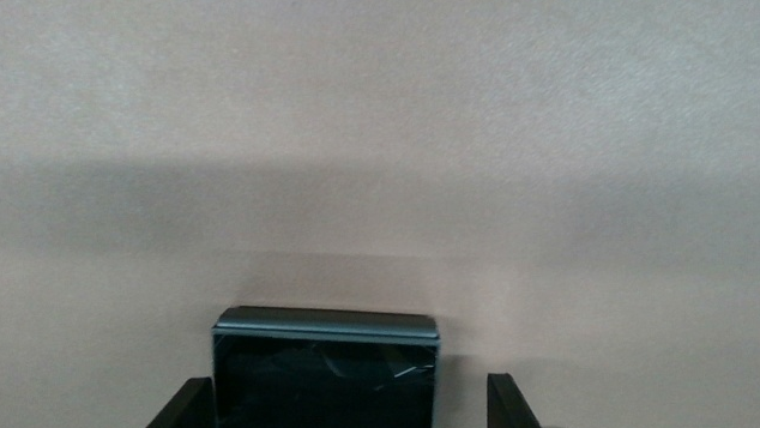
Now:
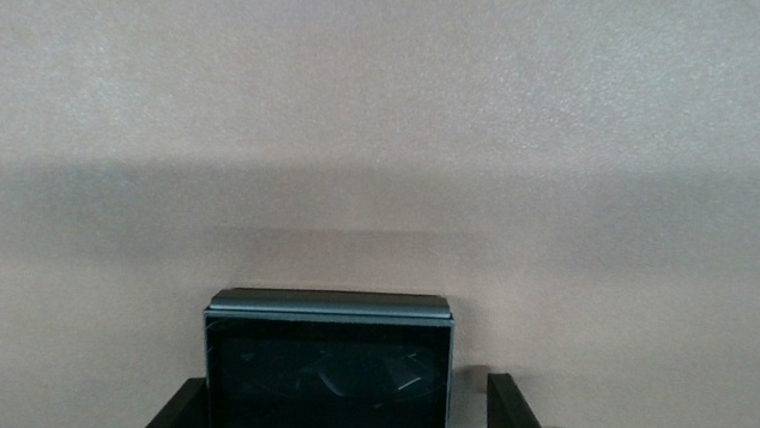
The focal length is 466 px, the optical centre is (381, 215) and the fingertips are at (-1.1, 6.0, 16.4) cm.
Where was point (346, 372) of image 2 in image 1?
[343, 378]
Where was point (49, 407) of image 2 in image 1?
[56, 398]
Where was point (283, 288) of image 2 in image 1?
[285, 306]
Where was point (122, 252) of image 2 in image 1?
[130, 250]
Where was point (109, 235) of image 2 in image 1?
[118, 233]
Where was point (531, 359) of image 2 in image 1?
[525, 357]
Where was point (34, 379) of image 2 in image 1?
[43, 369]
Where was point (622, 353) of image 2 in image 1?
[614, 351]
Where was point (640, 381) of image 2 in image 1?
[633, 379]
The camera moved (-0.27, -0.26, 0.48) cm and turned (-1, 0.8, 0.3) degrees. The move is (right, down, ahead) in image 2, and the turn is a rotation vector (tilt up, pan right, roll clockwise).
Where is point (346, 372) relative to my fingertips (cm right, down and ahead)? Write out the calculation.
In image 1: (343, 378)
Lens distortion: small, but the parallax is too slight for a reliable depth
Estimated depth ≈ 13.3 cm
Right of the camera = (x - centre x) * depth / focal length = (346 - 381) * 13.3 / 466 = -1.0 cm
Down from the camera = (y - centre y) * depth / focal length = (372 - 215) * 13.3 / 466 = 4.5 cm
Offset = (right, down, depth) - fingertips = (-1.0, 4.5, 13.3) - (-1.1, 6.0, 16.4) = (0.1, -1.5, -3.1) cm
If I closed now, would that point be between the fingertips? no
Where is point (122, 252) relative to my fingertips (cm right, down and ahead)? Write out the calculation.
In image 1: (130, 250)
Lens distortion: small
With the camera's turn undone = (130, 250) rotated by (1, -0.8, -0.3) degrees = (122, 243)
Shift in y = 243 - 252 = -9 px, too small to triangulate
Estimated depth ≈ 14.5 cm
Right of the camera = (x - centre x) * depth / focal length = (122 - 381) * 14.5 / 466 = -8.1 cm
Down from the camera = (y - centre y) * depth / focal length = (252 - 215) * 14.5 / 466 = 1.2 cm
Offset = (right, down, depth) - fingertips = (-8.1, 1.2, 14.5) - (-1.1, 6.0, 16.4) = (-7.0, -4.8, -1.9) cm
If I closed now, would that point be between the fingertips? no
